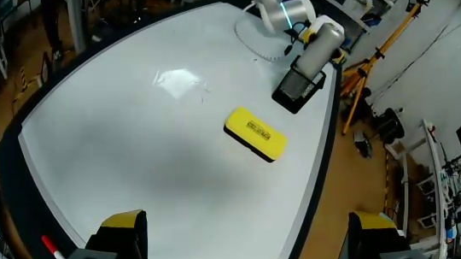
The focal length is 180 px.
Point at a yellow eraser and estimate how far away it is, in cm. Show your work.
Pixel: (244, 127)
Endpoints: (229, 116), (282, 153)
Size in the image = √((282 - 229)² + (153 - 116)²) = 65 px
Actual size ≈ 11.1 cm
Distance = focal length · actual size / size in the image = 180 · 11.1 / 65 = 30.7 cm
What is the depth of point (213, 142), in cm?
30.1
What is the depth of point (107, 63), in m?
0.296
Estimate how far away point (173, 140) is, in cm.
27.7
